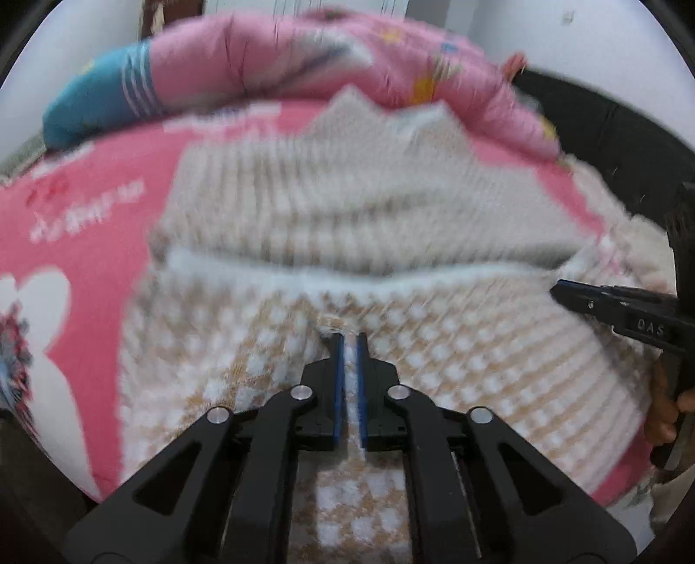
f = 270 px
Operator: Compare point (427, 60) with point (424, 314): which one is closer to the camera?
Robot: point (424, 314)
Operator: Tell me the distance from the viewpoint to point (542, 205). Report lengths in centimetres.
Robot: 25.8
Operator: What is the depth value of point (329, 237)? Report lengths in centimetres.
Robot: 15.4
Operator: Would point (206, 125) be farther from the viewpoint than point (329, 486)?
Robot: yes
